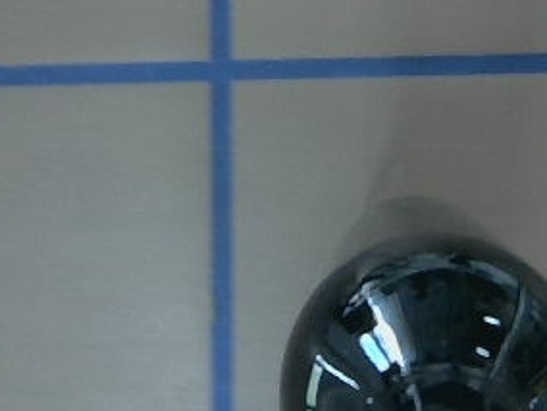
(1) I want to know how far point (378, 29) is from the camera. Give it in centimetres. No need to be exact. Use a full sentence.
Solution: Looking through the camera, point (378, 29) is about 42cm away.
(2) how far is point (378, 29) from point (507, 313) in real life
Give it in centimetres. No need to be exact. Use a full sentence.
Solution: distance from point (507, 313) to point (378, 29) is roughly 25cm
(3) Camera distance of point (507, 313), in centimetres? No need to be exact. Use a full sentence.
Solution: Relative to the camera, point (507, 313) sits at a depth of 20cm.
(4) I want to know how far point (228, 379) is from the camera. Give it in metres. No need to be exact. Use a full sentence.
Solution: From where the picture was taken, point (228, 379) is about 0.44m away.
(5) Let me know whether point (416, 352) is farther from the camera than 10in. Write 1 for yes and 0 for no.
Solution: 0
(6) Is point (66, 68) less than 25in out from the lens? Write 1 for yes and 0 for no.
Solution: 1
